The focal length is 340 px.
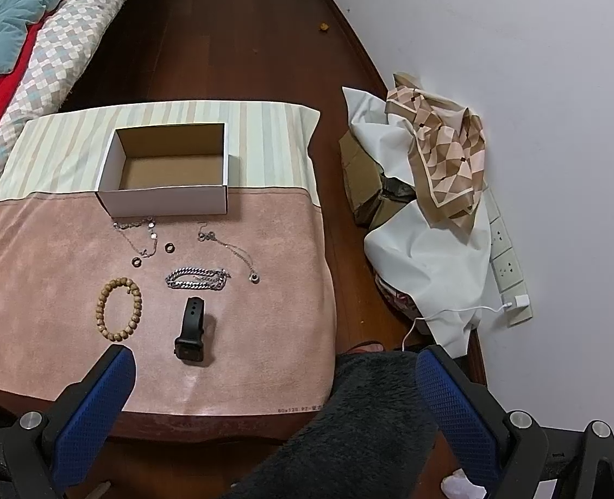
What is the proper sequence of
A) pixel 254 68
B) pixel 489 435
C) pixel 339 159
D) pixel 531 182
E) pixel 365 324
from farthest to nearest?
1. pixel 254 68
2. pixel 339 159
3. pixel 365 324
4. pixel 531 182
5. pixel 489 435

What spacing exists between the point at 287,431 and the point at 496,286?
68.6 cm

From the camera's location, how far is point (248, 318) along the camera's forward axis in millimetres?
419

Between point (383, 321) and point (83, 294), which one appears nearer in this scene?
point (83, 294)

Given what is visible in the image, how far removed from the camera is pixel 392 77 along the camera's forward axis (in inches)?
48.71

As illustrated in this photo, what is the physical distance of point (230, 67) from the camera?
4.320ft

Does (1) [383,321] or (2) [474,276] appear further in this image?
(1) [383,321]

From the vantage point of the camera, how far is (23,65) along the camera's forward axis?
50.7 cm

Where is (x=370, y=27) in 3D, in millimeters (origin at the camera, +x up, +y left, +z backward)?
(1052, -329, -1325)

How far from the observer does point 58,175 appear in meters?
0.44

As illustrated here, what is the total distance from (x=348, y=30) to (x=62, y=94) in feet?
5.04

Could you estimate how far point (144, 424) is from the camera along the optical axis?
1.099 ft

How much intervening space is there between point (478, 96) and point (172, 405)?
98.3cm

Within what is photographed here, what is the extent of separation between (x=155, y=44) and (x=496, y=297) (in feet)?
5.91

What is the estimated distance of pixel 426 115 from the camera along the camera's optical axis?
0.93 meters

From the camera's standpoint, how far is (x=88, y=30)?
2.164 ft

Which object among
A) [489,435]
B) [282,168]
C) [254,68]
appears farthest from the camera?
[254,68]

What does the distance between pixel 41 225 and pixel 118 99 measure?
1.00 m

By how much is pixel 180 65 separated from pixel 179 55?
0.10 m

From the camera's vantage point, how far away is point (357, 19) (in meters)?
1.44

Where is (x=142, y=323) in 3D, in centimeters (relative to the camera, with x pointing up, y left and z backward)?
(-9.5, 21.0, -38.6)

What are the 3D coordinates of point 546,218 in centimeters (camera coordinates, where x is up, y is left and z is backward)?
(6.9, -54.8, -61.8)

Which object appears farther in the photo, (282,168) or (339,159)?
(339,159)
